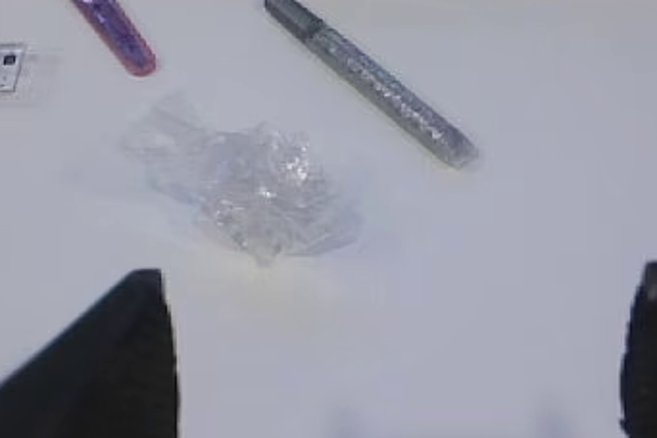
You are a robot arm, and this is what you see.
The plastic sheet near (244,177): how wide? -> approx. 2.0 in
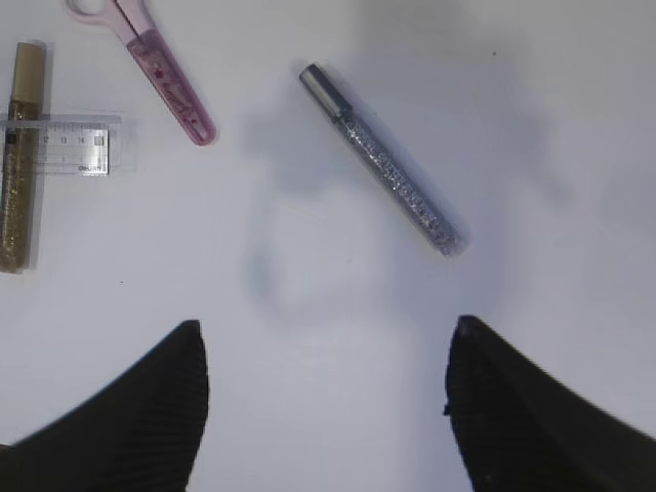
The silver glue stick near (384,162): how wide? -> approx. 0.6 in
